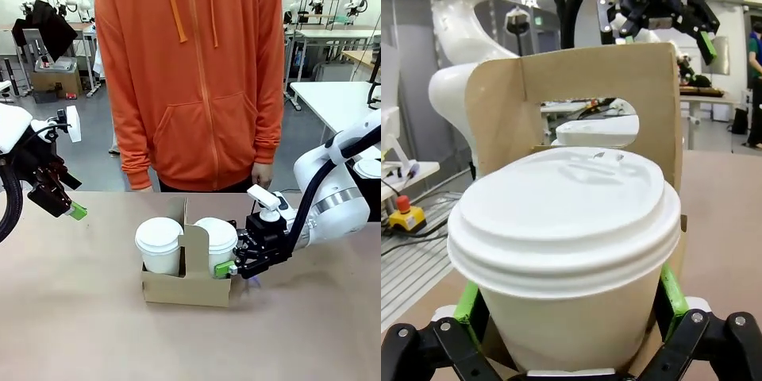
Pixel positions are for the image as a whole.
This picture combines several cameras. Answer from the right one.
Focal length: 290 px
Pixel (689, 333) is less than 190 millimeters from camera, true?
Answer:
yes
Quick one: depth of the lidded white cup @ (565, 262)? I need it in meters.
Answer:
Around 0.064 meters.
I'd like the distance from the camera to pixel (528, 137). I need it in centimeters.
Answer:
It's roughly 15.9 centimeters from the lens.
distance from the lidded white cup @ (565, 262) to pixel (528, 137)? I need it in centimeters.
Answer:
Looks like 10.8 centimeters.
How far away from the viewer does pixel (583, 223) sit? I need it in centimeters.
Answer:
It's about 6.8 centimeters away.
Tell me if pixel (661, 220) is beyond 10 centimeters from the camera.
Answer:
no
